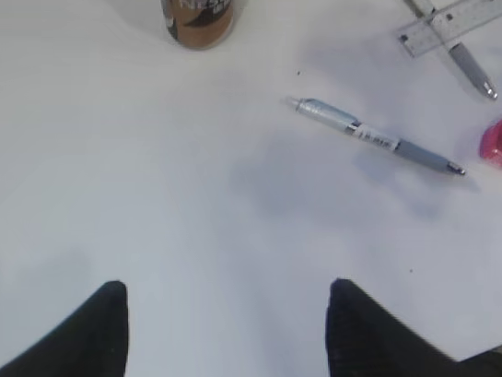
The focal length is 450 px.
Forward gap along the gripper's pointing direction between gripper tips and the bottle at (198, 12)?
259 millimeters

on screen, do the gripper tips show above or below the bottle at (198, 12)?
below

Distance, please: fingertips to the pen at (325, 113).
272 millimeters

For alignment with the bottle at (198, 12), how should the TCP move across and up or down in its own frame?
19 millimeters left; 77 millimeters up

